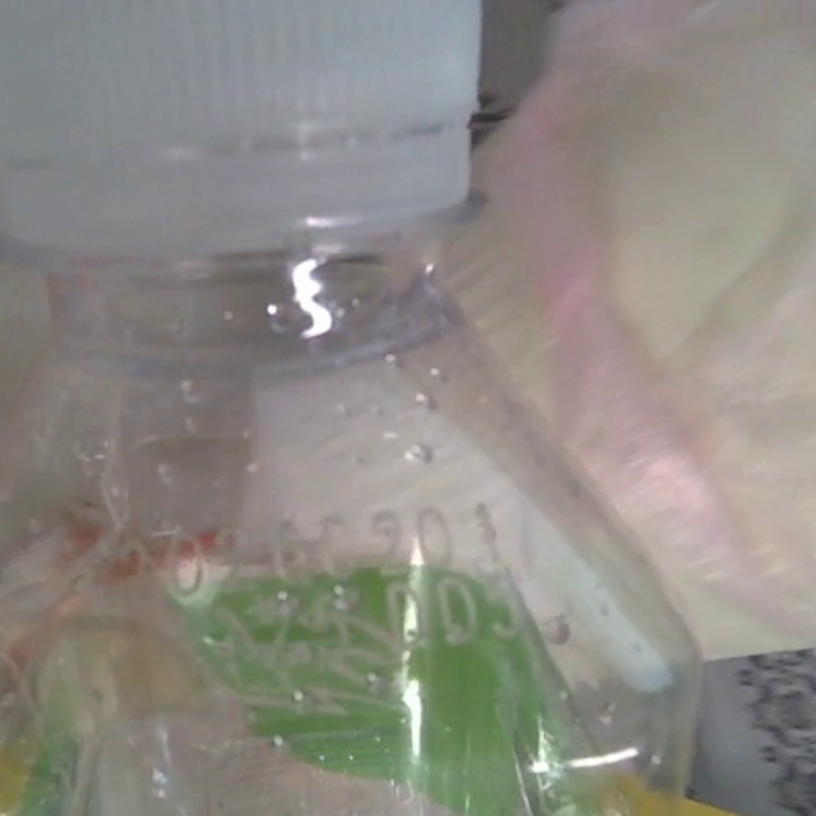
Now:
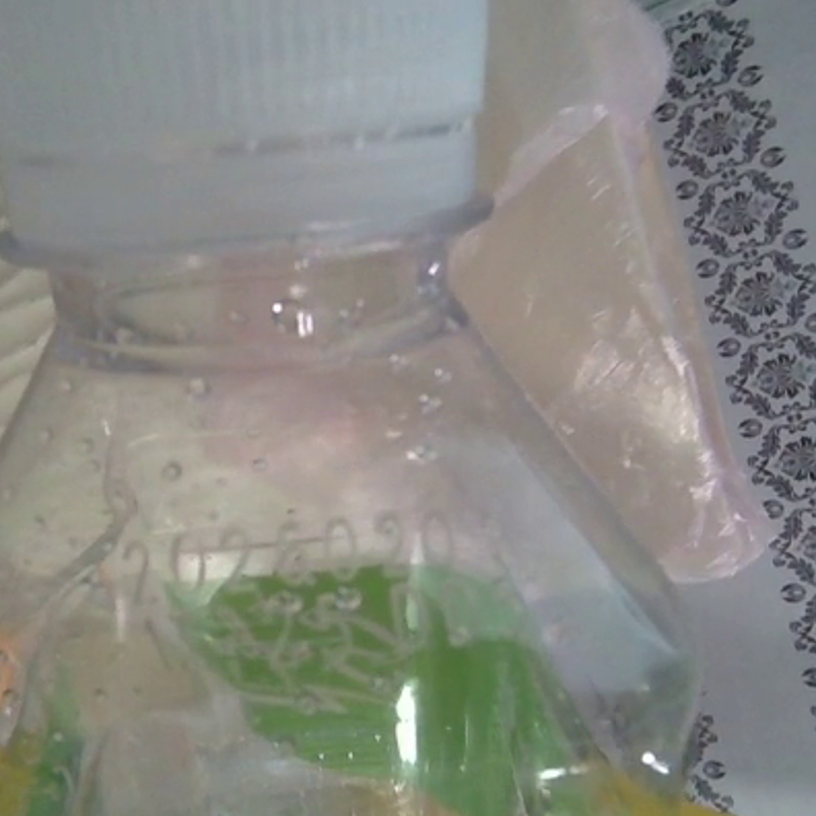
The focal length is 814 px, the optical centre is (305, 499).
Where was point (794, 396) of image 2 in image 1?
out of view
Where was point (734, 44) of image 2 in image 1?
out of view
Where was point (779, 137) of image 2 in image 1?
out of view
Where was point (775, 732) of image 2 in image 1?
out of view
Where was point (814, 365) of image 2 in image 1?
out of view
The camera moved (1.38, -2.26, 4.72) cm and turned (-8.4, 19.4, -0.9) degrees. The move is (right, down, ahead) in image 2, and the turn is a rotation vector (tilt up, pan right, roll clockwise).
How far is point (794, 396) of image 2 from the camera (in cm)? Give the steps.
Match in image 1: out of view, so can't triangulate
Depth ≈ 55.4 cm
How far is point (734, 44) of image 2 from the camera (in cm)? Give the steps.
Match in image 1: out of view, so can't triangulate
Depth ≈ 56.2 cm
